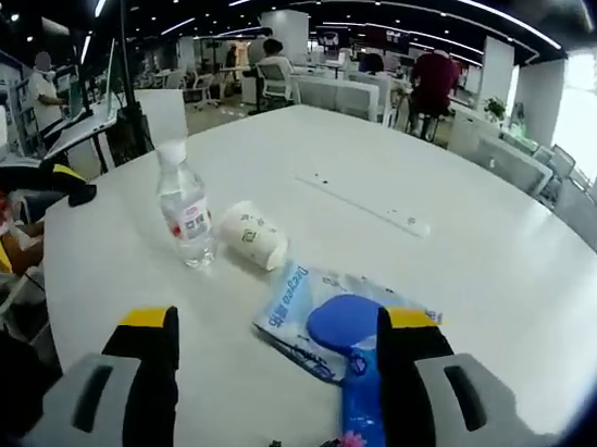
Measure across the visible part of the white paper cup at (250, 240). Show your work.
True size ≈ 6.0 cm
Endpoints: (238, 253), (269, 221)
Size in pixels = √((269 − 238)² + (253 − 221)²) = 45 px
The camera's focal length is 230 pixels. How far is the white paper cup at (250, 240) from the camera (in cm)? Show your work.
Depth = focal length × true size / size in pixels = 230 × 6.0 / 45 = 30.7 cm
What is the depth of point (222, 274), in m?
0.31
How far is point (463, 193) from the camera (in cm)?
47.7
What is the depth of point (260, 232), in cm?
29.3
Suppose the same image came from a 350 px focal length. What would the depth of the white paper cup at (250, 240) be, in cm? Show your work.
Depth = focal length × true size / size in pixels = 350 × 6.0 / 45 = 46.7 cm
